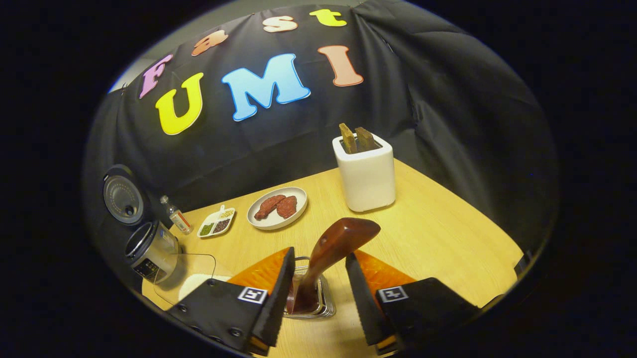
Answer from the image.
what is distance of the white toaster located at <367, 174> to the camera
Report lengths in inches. 11.9 in
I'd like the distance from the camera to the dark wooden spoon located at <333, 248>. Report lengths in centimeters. 10.8 cm
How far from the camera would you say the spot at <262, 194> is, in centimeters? 61.8 cm
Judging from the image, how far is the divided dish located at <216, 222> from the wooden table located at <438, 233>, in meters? 0.646 m
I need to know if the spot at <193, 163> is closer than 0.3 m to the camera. Nope
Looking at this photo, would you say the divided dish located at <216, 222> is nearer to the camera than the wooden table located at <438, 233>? Nope
